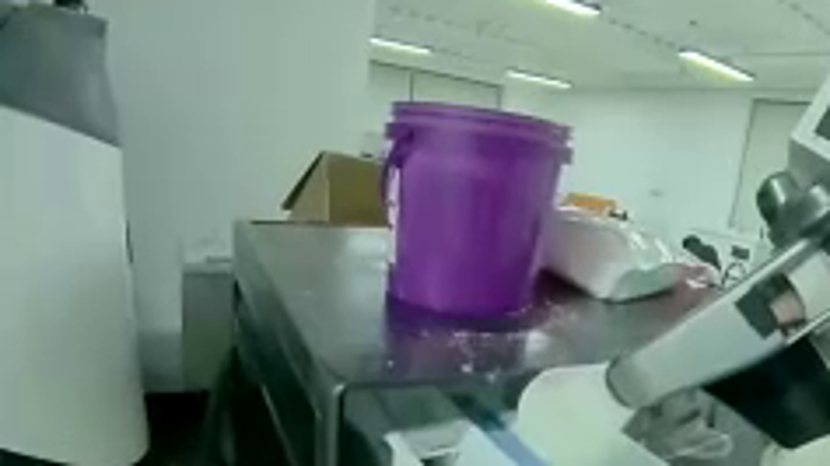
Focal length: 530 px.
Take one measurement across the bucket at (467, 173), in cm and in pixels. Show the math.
Actual size ≈ 14.0 cm
Opposite edges: (385, 204), (549, 222)
Size in pixels = √((549 − 385)² + (222 − 204)²) = 165 px
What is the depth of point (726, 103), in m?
6.15
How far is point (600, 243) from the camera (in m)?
0.55
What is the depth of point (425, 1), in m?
4.66
